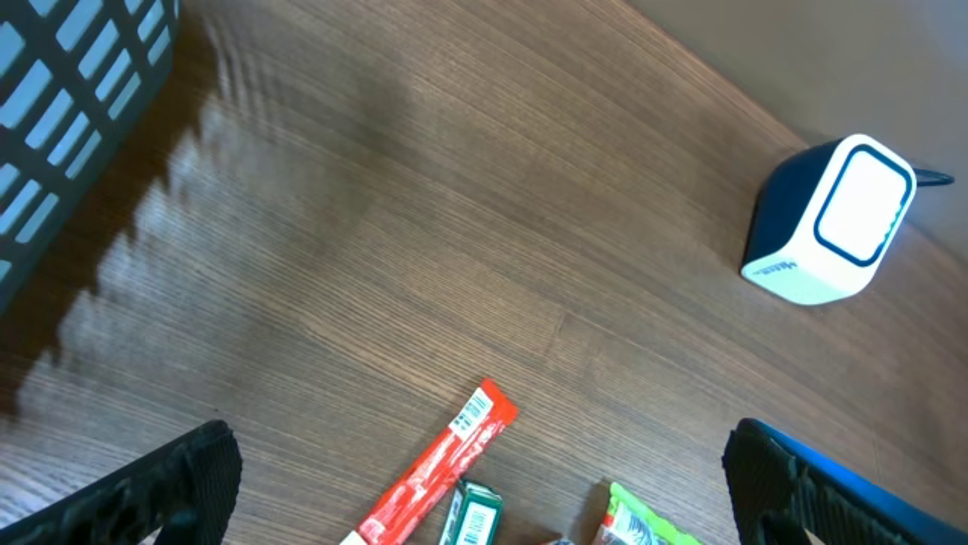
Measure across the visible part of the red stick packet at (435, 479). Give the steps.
Physical size ≈ 2.6 cm
Endpoints: (416, 462), (447, 489)
Size in pixels = √((447 - 416)² + (489 - 462)²) = 41 px
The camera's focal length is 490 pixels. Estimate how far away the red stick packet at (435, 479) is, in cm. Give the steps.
Depth = focal length × physical size / size in pixels = 490 × 2.6 / 41 = 31.1 cm
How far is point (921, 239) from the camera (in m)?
0.527
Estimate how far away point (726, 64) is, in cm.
45.8
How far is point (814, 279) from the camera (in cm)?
40.1
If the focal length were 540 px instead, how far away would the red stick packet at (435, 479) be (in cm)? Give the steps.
Depth = focal length × physical size / size in pixels = 540 × 2.6 / 41 = 34.2 cm
